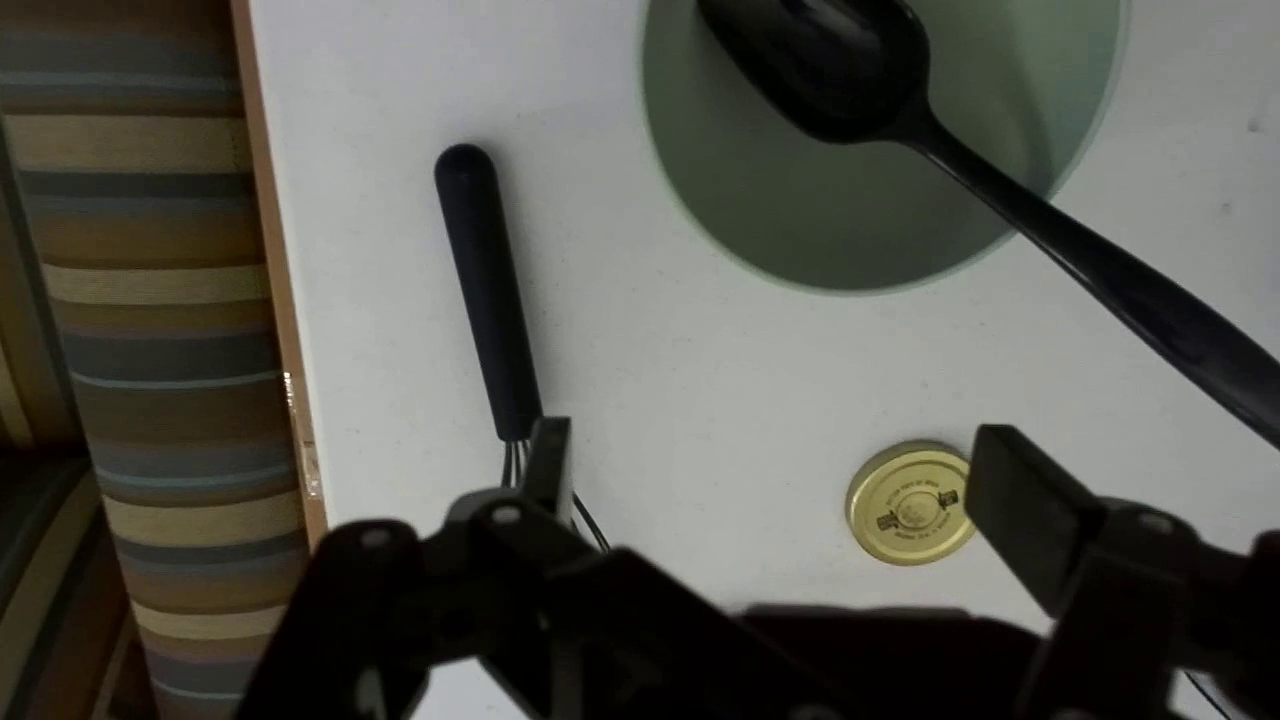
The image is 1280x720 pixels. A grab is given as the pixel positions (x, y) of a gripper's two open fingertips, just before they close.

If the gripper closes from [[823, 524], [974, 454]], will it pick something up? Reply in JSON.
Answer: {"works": true}

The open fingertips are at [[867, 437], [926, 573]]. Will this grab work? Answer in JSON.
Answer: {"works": true}

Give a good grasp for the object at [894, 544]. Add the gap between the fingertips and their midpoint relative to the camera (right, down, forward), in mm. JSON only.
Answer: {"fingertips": [[834, 543], [970, 464]], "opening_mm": 77, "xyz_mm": [128, 70, 365]}

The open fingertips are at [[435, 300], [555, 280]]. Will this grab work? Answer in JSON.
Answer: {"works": true}

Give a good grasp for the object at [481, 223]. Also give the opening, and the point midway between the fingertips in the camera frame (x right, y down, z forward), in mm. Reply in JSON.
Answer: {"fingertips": [[444, 300], [547, 285]], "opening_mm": 45, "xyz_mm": [-63, -30, 314]}

